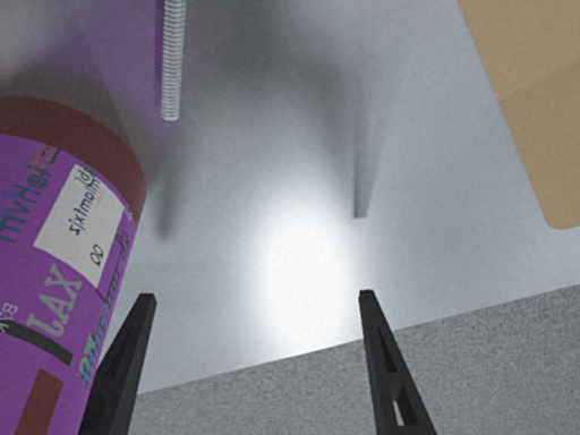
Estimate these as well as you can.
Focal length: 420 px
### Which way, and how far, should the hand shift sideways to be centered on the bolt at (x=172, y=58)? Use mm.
13 left

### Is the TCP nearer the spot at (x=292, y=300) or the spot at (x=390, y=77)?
spot at (x=292, y=300)

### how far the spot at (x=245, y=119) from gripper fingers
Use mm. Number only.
55

